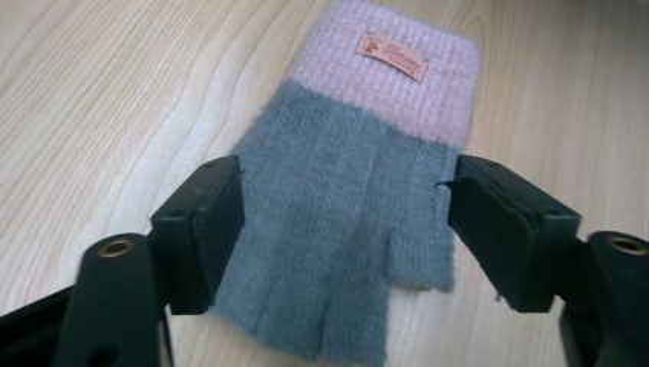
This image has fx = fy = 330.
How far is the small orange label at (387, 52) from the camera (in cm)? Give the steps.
True size ≈ 3.0 cm
Opposite edges: (362, 40), (424, 70)
Size in the image = √((424 − 362)² + (70 − 40)²) = 69 px
Distance = focal length × true size ÷ size in the image = 330 × 3.0 ÷ 69 = 14.3 cm
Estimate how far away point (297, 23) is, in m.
0.195
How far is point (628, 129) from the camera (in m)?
0.193
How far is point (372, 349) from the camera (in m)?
0.127
